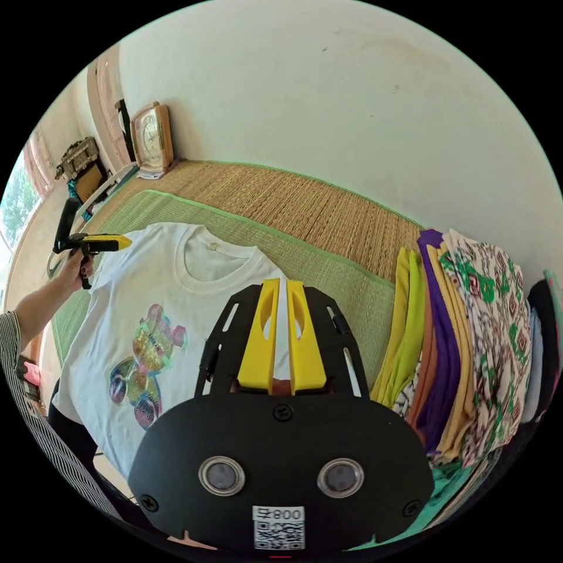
Find the difference in distance from the camera, the surface at (386, 182) versus the surface at (238, 287).
Options: 10.9 cm | 2.9 cm | 4.5 cm | 7.0 cm
4.5 cm
Need depth of the surface at (289, 199) from the camera.
Options: 38.9 cm | 21.4 cm
38.9 cm
I want to know how far the surface at (307, 164) is from the camera.
Options: 39.6 cm | 18.1 cm | 12.2 cm | 26.8 cm
39.6 cm
What depth does the camera see the surface at (344, 190) at?
Options: 21.3 cm | 41.2 cm
41.2 cm
